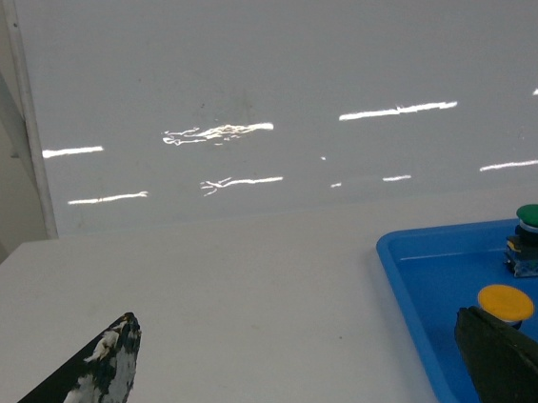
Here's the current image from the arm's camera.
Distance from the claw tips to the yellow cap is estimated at 11 inches.
